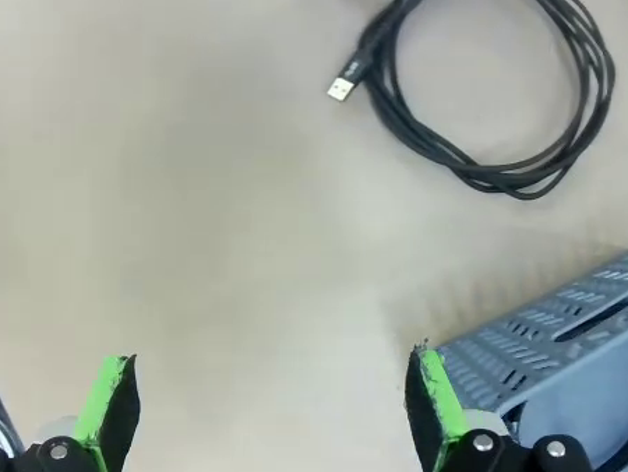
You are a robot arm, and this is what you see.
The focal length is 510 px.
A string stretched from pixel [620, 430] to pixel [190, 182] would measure 38.7cm.
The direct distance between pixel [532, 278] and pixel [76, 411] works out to 33.5cm.
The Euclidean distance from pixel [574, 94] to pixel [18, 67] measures 39.9cm.
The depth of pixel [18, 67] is 29.7cm.
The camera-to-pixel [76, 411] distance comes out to 31.5cm.
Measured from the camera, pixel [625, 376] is 33.8cm away.
